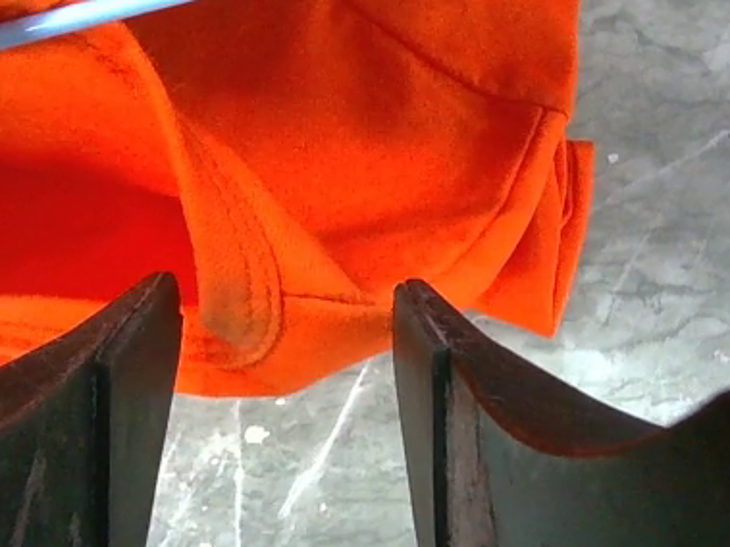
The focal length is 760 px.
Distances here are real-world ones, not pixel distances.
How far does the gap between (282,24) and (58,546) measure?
21.2 centimetres

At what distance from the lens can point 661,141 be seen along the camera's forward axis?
0.969 feet

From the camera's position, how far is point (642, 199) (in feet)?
0.974

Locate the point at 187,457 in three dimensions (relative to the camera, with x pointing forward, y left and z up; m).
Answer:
(0.288, 0.067, -0.069)

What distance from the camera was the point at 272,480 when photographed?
11.49 inches

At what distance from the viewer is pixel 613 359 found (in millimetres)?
301

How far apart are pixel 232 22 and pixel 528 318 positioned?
150 mm

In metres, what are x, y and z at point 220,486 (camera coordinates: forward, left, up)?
(0.290, 0.055, -0.080)

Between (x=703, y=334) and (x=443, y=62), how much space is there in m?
0.148

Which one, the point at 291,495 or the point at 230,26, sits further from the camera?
the point at 291,495

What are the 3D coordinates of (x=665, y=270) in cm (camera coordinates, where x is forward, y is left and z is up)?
(30.0, -11.5, 0.2)

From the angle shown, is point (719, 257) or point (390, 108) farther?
point (719, 257)

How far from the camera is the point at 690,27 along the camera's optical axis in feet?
0.960

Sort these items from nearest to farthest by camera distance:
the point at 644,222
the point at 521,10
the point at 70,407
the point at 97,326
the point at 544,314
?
1. the point at 70,407
2. the point at 97,326
3. the point at 521,10
4. the point at 544,314
5. the point at 644,222

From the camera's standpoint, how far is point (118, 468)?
0.107m

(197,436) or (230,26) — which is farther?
(197,436)

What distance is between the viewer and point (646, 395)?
30.4cm

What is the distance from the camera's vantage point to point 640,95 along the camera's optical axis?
0.961 feet

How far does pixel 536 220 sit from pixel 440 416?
0.539ft

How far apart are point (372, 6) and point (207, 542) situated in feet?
0.680

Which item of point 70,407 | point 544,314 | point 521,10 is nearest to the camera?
point 70,407

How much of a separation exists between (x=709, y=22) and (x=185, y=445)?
258 mm

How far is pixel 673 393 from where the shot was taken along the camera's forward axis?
305 mm
